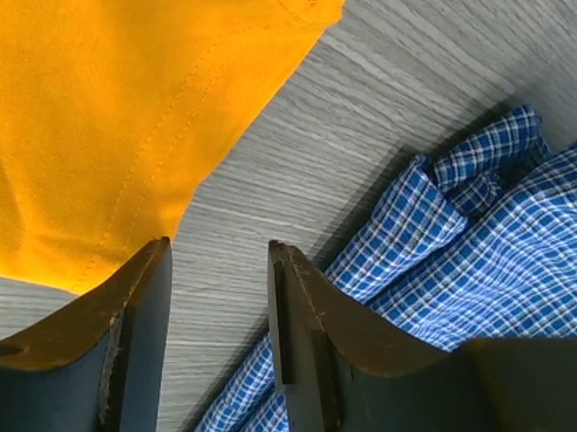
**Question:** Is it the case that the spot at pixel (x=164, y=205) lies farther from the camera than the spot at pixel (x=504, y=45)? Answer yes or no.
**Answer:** no

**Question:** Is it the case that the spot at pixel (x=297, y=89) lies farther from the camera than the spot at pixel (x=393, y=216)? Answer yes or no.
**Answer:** no

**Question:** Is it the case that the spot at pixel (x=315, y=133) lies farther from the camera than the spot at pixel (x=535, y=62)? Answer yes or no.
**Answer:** no

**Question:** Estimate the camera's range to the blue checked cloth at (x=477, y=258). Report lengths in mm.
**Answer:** 205mm

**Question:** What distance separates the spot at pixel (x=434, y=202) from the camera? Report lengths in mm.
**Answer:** 197mm

